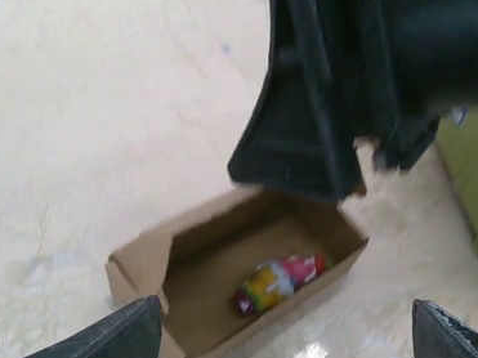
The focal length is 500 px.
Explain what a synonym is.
A synonym is a word that means the same, or nearly the same, as another word.
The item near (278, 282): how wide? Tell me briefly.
Best guess: 3.3 centimetres.
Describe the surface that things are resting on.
It is a pale, whitish surface with faint mottled markings and some shiny reflections.
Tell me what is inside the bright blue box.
The box is actually brown, not bright blue, and it holds a small multicoloured object with yellow and red or pink parts.
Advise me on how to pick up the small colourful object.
Lower the open gripper into the box from above and close gently around the object's middle, keeping clear of the cardboard sides.
